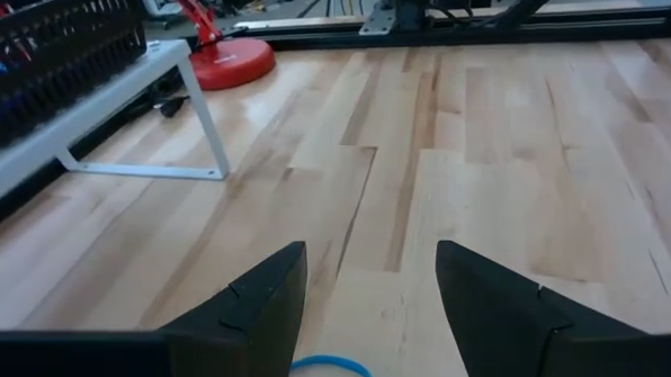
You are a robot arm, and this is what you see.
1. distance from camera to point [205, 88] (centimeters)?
It's about 55.5 cm away.
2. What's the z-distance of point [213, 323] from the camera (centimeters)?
That's 5.9 cm.
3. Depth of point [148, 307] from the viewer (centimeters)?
Roughly 26.7 cm from the viewpoint.
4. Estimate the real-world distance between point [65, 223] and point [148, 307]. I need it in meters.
roughly 0.165 m
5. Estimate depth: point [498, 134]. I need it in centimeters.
Looks like 37.0 cm.
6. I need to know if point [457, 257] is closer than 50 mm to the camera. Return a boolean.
False
